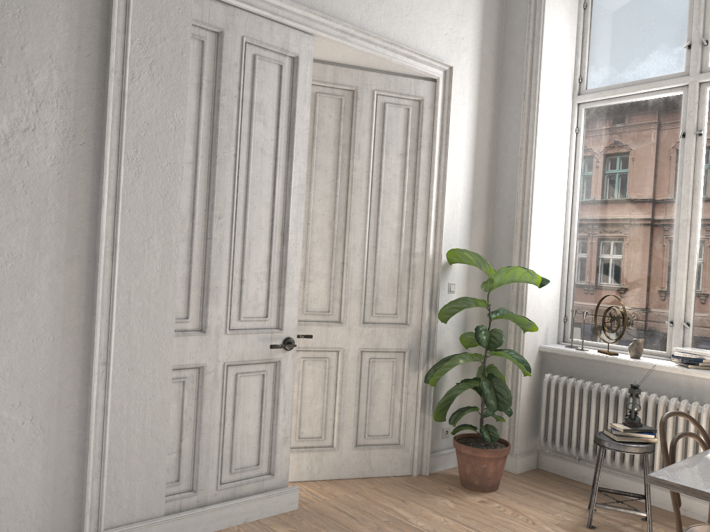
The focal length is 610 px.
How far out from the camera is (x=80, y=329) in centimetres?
282

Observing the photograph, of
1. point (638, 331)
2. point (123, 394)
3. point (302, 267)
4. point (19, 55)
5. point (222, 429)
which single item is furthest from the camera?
point (638, 331)

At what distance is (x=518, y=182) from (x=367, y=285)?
1410mm

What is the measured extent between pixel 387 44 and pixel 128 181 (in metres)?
1.95

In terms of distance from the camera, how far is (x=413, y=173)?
4332 millimetres

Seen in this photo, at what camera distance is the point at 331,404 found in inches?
165

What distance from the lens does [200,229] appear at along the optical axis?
127 inches

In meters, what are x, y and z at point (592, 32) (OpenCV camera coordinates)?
(1.85, -1.86, 4.78)

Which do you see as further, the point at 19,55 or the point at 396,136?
the point at 396,136

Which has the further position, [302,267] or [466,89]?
[466,89]

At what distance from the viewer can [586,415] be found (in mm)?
4278

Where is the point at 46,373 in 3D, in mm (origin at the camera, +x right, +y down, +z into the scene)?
(-1376, 457, 2738)

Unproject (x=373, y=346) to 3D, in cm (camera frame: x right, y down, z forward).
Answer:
(13, 52, 426)

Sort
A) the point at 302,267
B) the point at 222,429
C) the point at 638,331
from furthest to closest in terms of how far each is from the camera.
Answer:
the point at 638,331
the point at 302,267
the point at 222,429

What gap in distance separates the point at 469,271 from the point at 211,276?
2.16m

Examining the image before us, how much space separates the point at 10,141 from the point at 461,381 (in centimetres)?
317

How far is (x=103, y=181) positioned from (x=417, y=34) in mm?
2405

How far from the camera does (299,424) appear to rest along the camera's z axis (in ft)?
13.5

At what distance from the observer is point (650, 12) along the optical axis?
4.46 meters

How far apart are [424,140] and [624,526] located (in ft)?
9.11

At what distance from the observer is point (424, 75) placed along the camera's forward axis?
4.28 meters

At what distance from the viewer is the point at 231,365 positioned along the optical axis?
3400 mm

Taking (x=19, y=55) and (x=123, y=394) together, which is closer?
(x=19, y=55)
